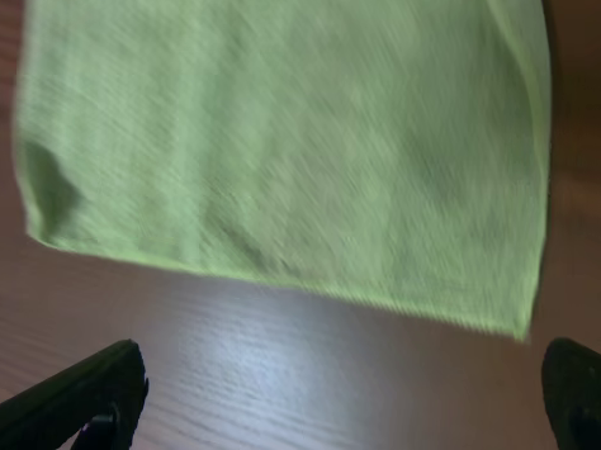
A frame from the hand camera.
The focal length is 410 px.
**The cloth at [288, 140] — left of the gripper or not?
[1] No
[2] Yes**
2

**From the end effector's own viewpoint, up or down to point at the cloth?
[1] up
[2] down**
1

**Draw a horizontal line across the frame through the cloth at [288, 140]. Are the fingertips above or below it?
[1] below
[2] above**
1

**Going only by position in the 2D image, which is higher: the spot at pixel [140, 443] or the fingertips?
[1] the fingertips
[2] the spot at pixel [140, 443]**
1

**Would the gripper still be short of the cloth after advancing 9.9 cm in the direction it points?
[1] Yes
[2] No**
1

